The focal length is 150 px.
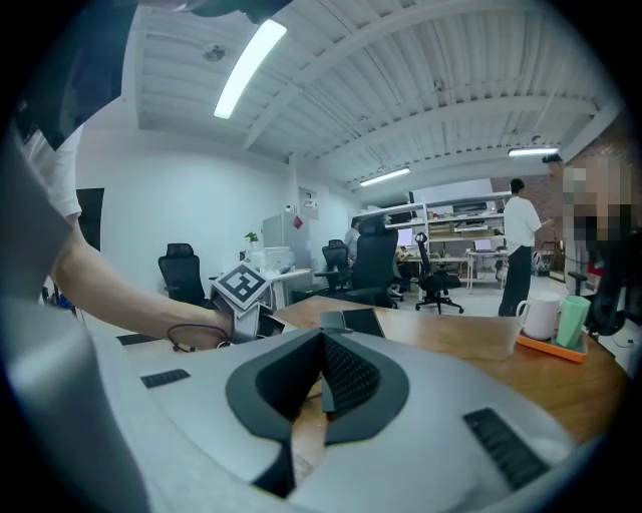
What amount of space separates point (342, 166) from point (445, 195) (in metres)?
3.503

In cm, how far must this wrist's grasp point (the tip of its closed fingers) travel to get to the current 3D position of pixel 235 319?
12.1

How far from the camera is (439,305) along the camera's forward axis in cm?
160.8

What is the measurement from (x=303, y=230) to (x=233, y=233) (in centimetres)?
101.2

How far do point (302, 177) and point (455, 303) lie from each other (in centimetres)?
335.1

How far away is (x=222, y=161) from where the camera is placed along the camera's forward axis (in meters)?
1.811

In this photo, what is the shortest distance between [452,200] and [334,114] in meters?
2.814

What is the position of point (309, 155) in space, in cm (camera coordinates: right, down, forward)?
(-24.2, -200.1, 276.2)

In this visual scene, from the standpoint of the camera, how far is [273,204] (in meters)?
2.436

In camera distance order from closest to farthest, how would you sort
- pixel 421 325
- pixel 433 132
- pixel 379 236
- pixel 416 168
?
pixel 421 325, pixel 379 236, pixel 433 132, pixel 416 168

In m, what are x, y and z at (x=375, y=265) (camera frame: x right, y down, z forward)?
(0.403, 0.082, 1.086)

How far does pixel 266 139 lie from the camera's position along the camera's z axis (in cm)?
212.3

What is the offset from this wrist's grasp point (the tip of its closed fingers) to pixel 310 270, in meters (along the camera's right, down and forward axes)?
(-0.100, 0.105, 1.367)

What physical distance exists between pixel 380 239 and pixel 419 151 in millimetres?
2946

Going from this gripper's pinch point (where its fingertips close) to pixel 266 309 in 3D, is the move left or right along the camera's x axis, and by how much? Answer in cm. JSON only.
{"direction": "left", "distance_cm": 7.3}

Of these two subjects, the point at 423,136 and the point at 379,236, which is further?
the point at 423,136

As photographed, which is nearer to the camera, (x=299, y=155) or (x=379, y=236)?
(x=379, y=236)

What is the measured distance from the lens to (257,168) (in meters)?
2.229

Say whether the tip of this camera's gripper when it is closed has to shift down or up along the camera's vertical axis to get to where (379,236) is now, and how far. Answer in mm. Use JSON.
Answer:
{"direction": "up", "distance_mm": 183}

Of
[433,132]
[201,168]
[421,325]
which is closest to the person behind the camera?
[421,325]

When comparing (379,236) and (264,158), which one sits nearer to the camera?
(379,236)

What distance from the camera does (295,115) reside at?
1.700 meters

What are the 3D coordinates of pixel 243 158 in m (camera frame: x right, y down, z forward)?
(-1.256, -1.535, 2.045)

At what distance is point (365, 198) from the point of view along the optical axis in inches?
164.98

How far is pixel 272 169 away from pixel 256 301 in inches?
111.91

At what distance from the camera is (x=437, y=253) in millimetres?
2665

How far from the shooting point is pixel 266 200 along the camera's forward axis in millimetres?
2349
